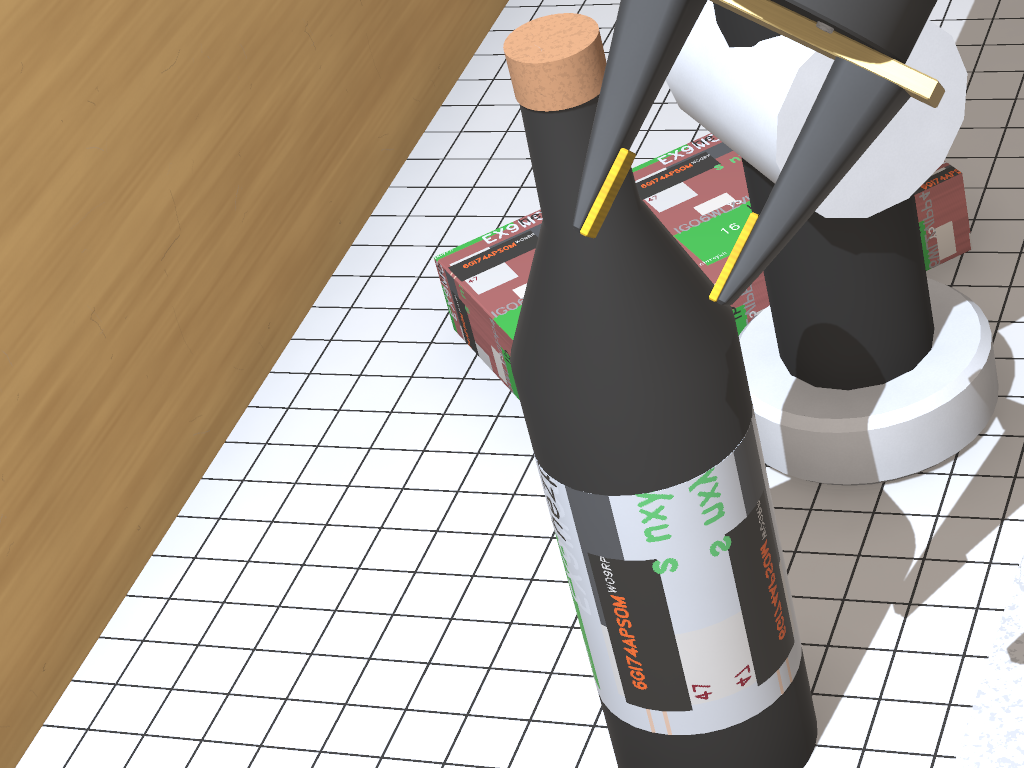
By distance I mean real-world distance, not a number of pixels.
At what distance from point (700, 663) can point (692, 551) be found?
0.049 m

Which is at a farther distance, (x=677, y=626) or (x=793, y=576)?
(x=793, y=576)

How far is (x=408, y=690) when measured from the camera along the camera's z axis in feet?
3.370

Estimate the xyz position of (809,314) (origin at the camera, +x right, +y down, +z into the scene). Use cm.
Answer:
(12.0, -2.8, 104.7)

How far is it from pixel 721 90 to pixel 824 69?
2.03 inches

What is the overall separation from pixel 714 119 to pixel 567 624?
0.685 feet

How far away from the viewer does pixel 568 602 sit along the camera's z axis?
1.049 metres

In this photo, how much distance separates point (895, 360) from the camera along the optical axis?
1.059m

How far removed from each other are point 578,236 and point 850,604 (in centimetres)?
25.8

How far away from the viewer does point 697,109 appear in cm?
102.5

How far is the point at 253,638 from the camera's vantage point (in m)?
1.074

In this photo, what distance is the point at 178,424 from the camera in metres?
1.152

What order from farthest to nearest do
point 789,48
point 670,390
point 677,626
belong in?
1. point 789,48
2. point 677,626
3. point 670,390

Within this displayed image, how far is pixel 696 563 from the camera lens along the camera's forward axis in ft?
2.857

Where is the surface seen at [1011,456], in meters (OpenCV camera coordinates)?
(0.204, 0.030, 1.062)

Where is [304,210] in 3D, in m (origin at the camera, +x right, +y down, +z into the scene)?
(-0.100, -0.084, 1.258)

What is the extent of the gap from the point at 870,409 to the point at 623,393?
0.246 m

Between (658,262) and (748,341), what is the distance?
284mm

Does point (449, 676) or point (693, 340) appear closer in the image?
point (693, 340)

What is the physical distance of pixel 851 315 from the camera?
1042 mm

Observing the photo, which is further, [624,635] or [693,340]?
[624,635]

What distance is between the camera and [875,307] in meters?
1.041

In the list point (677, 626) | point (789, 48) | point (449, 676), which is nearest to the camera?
point (677, 626)
